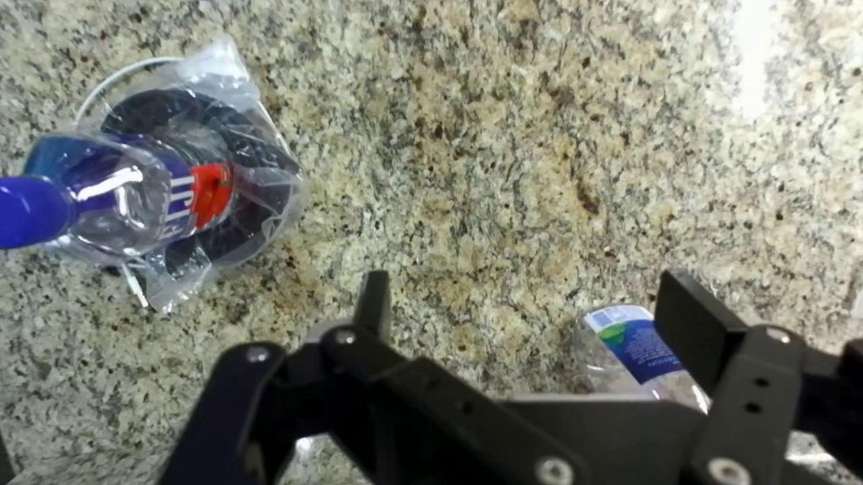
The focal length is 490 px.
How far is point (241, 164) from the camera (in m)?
0.34
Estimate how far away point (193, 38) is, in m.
0.35
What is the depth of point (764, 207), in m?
0.39
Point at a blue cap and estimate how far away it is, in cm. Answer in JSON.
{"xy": [37, 209], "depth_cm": 20.5}
